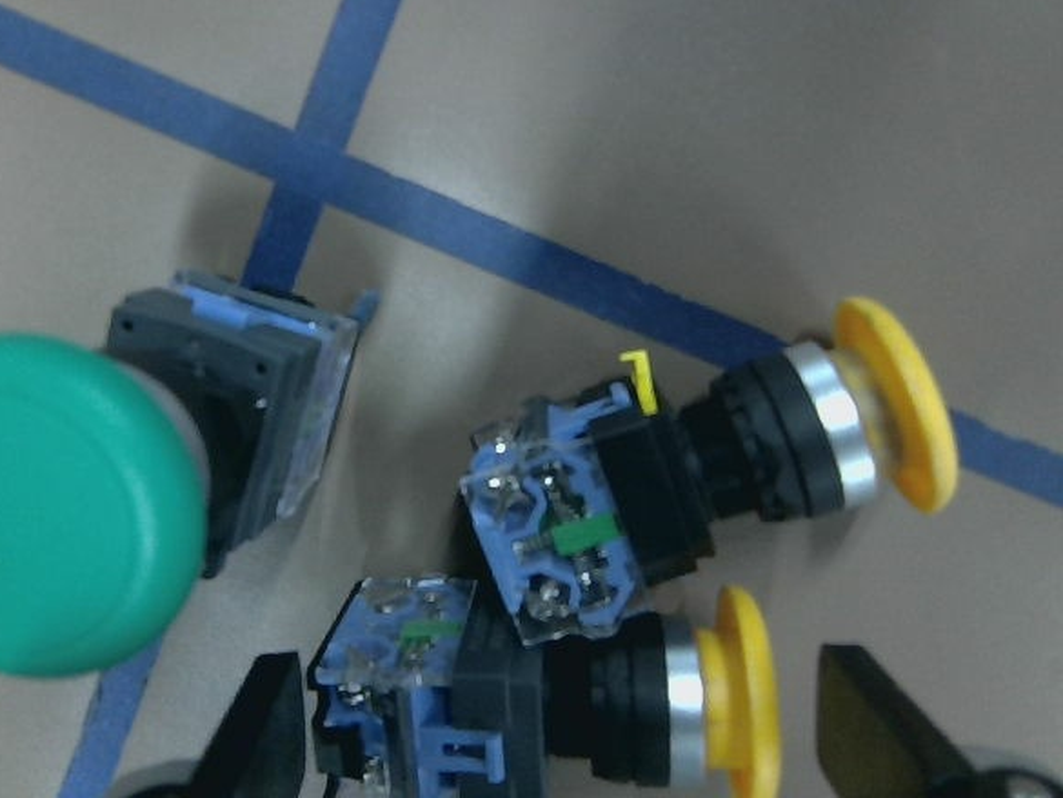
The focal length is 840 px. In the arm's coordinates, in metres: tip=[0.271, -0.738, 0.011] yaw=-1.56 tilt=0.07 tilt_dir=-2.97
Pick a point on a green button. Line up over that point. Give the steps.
Green button: pixel (55, 517)
Spot straight below the gripper: (551, 667)
Offset right in the image ≈ -0.055 m
Offset up in the image ≈ 0.057 m
Image right, in the arm's axes = (cos(yaw), sin(yaw)) = (cos(-1.56), sin(-1.56)) = (0.011, -1.000)
Image up, in the arm's axes = (-sin(yaw), cos(yaw)) = (1.000, 0.011)
Move = offset right × image right + offset up × image up = -0.055 × (0.011, -1.000) + 0.057 × (1.000, 0.011) = (0.056, 0.056) m
New position = tip + move = (0.271, -0.738) + (0.056, 0.056) = (0.327, -0.682) m
Length of the move = √(0.056² + 0.056²) = 0.079 m
Lined up to begin with (within 0.02 m)? 0.079 ≥ 0.02, so no
